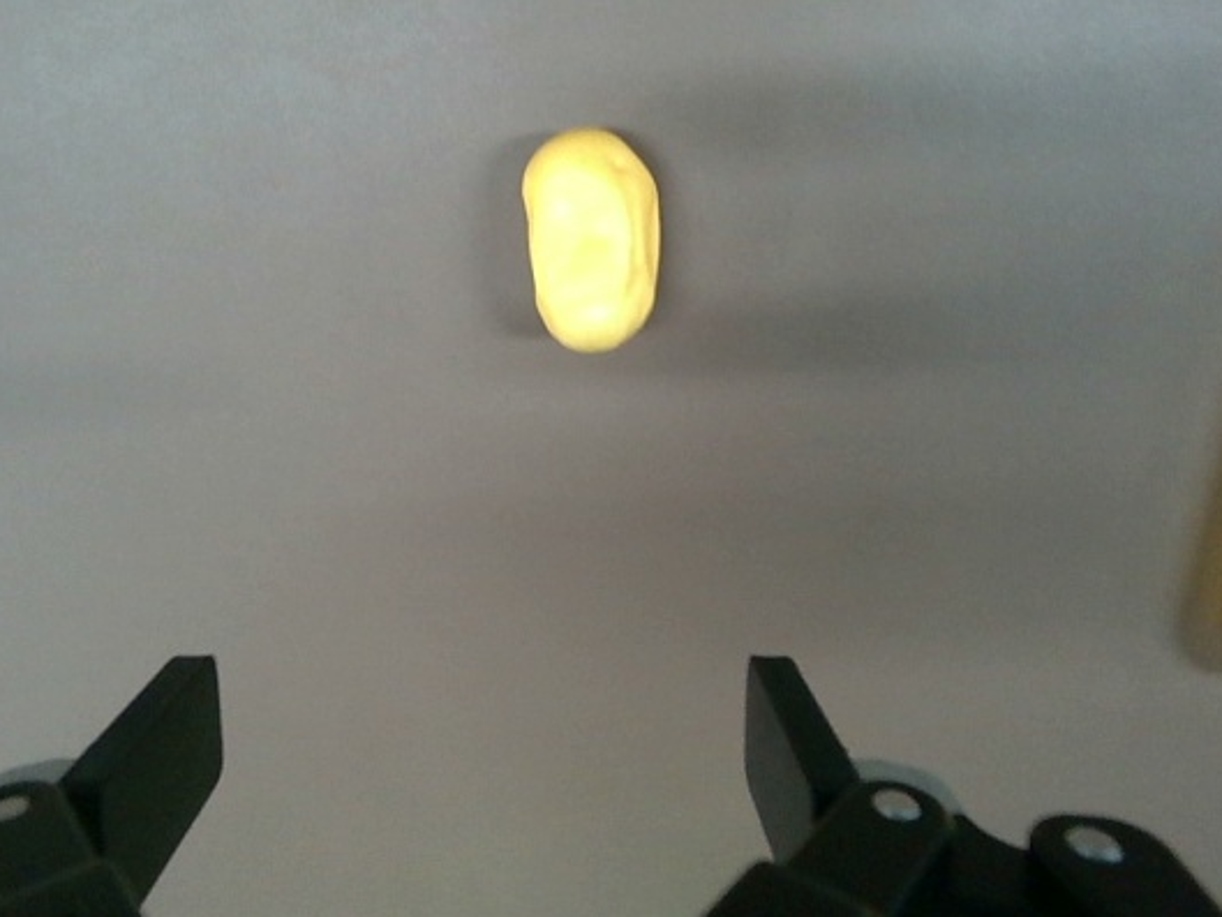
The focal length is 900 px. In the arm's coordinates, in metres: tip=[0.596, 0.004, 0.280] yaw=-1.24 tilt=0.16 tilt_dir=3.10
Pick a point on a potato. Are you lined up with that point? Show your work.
Potato: at (592, 241)
Where the gripper would land: (551, 374)
Offset right in the picture ≈ 0.019 m
Offset up in the picture ≈ 0.068 m
Picture right, in the arm's axes = (cos(yaw), sin(yaw)) = (cos(-1.24), sin(-1.24)) = (0.325, -0.946)
Picture up, in the arm's axes = (-sin(yaw), cos(yaw)) = (0.946, 0.325)
Move = offset right · picture right + offset up · picture up = 0.019 · (0.325, -0.946) + 0.068 · (0.946, 0.325) = (0.071, 0.004) m
Goal = tip + move = (0.596, 0.004) + (0.071, 0.004) = (0.667, 0.008) m
Length of the move = √(0.071² + 0.004²) = 0.071 m
Lined up (within 0.02 m)? 0.071 ≥ 0.02, so no
